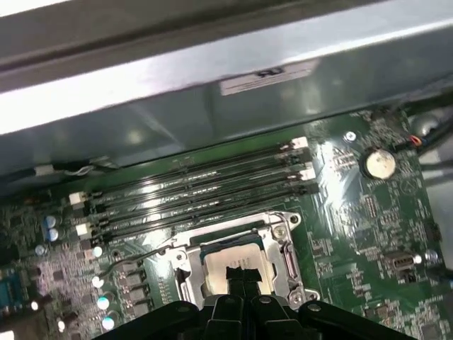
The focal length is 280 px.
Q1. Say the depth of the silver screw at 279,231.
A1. about 19.1 cm

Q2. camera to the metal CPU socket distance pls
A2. about 18.8 cm

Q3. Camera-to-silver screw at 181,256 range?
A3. about 19.2 cm

